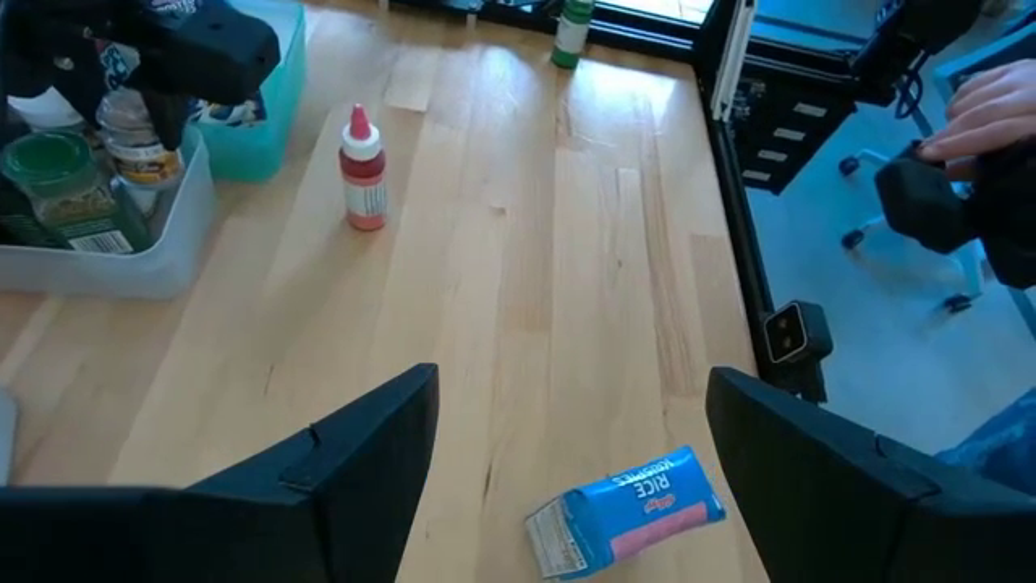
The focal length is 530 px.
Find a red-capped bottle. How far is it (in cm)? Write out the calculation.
Pixel: (361, 154)
Edge pixels: (341, 168), (384, 166)
Size in the image = √((384 - 341)² + (168 - 166)²) = 43 px
Actual size ≈ 3.3 cm
Depth = focal length × actual size / size in the image = 530 × 3.3 / 43 = 40.7 cm
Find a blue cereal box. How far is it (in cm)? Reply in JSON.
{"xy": [649, 502], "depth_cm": 25.2}
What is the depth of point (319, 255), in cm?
43.8
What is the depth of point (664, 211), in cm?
54.4
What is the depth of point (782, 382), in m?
0.45
